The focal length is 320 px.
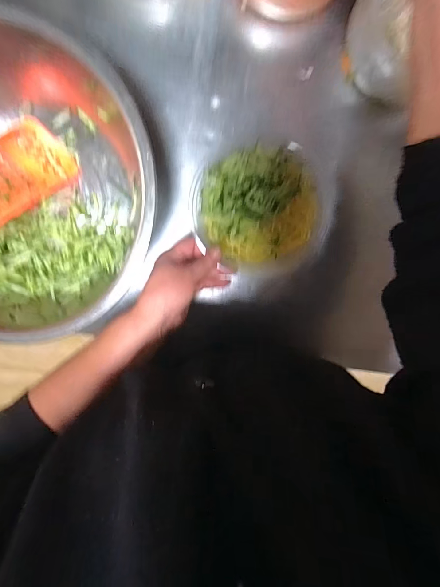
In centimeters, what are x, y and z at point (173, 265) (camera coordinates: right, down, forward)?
(-5.2, -3.1, 35.1)

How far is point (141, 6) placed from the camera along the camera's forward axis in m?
0.395

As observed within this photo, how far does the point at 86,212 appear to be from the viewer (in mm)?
444

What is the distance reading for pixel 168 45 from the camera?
1.341 feet

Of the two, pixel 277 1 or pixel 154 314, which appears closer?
pixel 154 314

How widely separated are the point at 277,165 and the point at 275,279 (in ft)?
0.528

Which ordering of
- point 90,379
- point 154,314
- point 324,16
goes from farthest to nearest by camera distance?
point 324,16 > point 154,314 > point 90,379

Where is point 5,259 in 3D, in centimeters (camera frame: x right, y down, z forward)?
(-29.1, -4.6, 43.1)

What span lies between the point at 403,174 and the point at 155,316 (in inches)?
10.55

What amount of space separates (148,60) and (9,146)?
0.683 feet

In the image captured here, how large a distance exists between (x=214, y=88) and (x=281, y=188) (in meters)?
0.173

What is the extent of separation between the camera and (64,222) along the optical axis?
0.446 m

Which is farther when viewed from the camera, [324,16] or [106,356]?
[324,16]

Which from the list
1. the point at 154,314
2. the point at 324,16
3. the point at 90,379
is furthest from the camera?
the point at 324,16

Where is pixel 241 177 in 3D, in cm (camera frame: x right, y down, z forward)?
(2.5, -13.5, 36.9)

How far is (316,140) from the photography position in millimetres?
432

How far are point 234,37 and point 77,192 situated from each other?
286 mm

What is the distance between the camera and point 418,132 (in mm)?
255

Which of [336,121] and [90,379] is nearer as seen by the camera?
[90,379]

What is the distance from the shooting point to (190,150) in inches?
16.82

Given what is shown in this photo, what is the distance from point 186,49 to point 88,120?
0.515 ft

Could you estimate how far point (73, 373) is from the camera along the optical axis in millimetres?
303

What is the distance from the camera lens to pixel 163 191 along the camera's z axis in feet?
1.444
